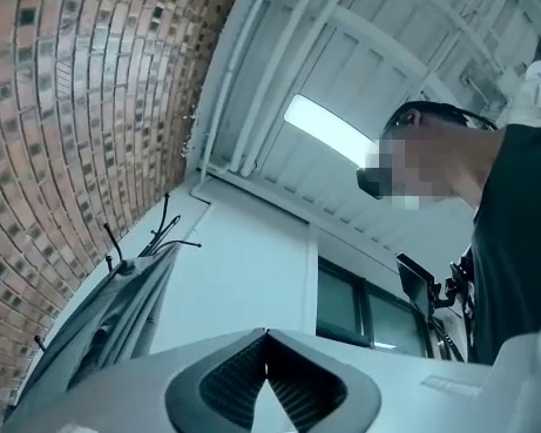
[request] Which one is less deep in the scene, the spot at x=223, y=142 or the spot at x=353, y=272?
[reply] Between the spot at x=223, y=142 and the spot at x=353, y=272, the one closer to the camera is the spot at x=223, y=142.
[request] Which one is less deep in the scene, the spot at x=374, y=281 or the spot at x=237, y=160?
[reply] Between the spot at x=374, y=281 and the spot at x=237, y=160, the one closer to the camera is the spot at x=237, y=160.
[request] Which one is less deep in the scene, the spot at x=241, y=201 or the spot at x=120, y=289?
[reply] Between the spot at x=241, y=201 and the spot at x=120, y=289, the one closer to the camera is the spot at x=120, y=289.
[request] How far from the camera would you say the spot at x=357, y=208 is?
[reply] From the look of it, the spot at x=357, y=208 is 6.1 ft from the camera.
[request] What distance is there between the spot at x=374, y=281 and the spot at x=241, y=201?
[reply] The estimated distance from the spot at x=241, y=201 to the spot at x=374, y=281 is 6.7 ft.
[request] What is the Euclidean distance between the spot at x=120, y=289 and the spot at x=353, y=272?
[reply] The distance of the spot at x=120, y=289 from the spot at x=353, y=272 is about 7.8 ft.
